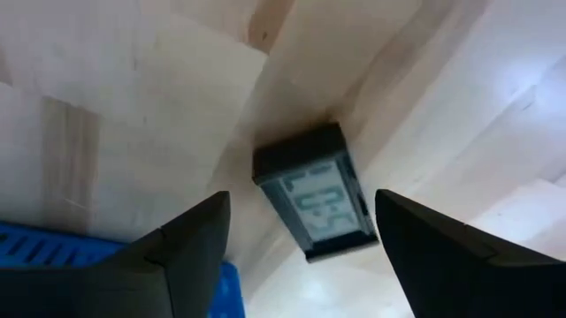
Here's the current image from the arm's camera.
So how far away from us is the grey display seen at column 315, row 203 in this picture? I need it in centimeters. Answer in a sentence.

Its depth is about 11.6 centimeters.

Tell me how far into the scene the surface at column 218, row 64 sits, measured from the camera. I need it in centimeters. Tell me briefly.

9.4 centimeters or so.

Who is nearer to the camera, the surface at column 329, row 74 or the surface at column 351, row 210? Answer in a sentence.

The closer one is the surface at column 329, row 74.

the surface at column 281, row 133 or the surface at column 410, row 261 nearer to camera
Tell me briefly.

Going with the surface at column 410, row 261.

If I'm looking through this camera, how far away is the surface at column 500, row 162? I need it in centimeters. Tell me briefly.

Close to 12.8 centimeters.

Guess how far the surface at column 183, row 109 is from the lens. I need it in centimeters. Answer in a sentence.

I'd estimate 10.3 centimeters.

